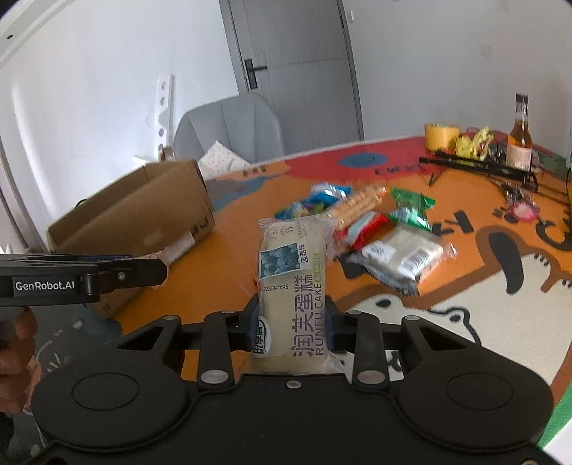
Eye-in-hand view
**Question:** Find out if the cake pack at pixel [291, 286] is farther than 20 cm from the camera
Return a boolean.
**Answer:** false

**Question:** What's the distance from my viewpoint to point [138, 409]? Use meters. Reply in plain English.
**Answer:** The range from the camera to point [138, 409] is 0.039 m.

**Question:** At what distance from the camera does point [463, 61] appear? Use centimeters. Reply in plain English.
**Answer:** The z-distance from the camera to point [463, 61] is 67.6 cm.

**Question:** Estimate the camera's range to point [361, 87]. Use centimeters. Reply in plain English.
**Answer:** Point [361, 87] is at a depth of 172.0 cm.

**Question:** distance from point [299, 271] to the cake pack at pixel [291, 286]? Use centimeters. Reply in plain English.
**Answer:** In the real scene, point [299, 271] and the cake pack at pixel [291, 286] are separated by 1.0 cm, point to point.

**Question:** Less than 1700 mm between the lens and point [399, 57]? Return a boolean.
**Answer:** true

